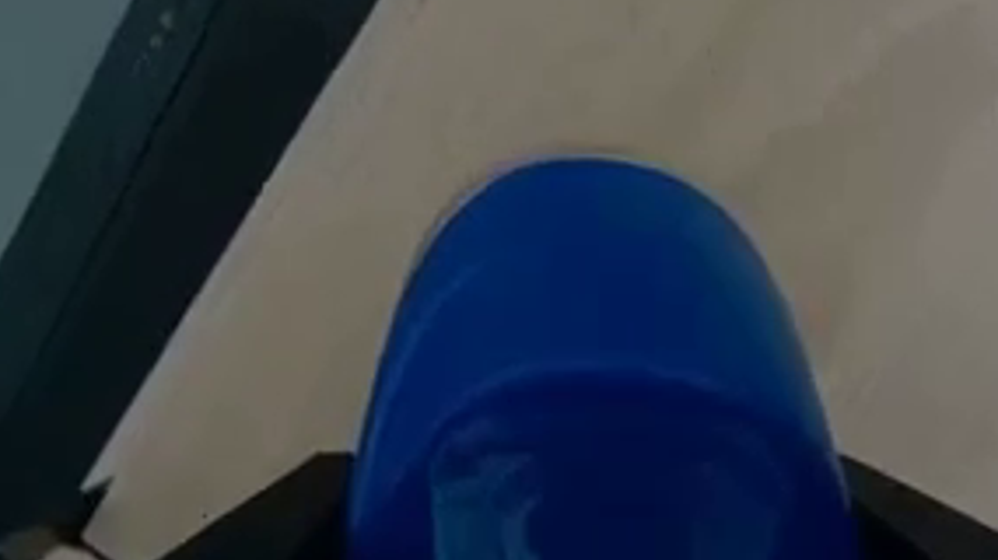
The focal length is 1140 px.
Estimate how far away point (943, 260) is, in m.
0.16
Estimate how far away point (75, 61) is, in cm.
109.0
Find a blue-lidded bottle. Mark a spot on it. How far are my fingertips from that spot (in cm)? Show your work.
Where the fingertips would meet: pixel (599, 515), depth ~ 11.0 cm
Blue-lidded bottle: pixel (600, 523), depth ~ 8.0 cm
Forward = object depth - fingertip depth = 8.0 - 11.0 = -3.0 cm
Right of the fingertips ~ -0.3 cm
Down from the fingertips ~ -0.5 cm
Total distance = sqrt(forward**2 + right**2 + down**2) = sqrt((-3.0)**2 + (-0.3)**2 + (-0.5)**2) = 3.1 cm
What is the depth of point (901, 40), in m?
0.16
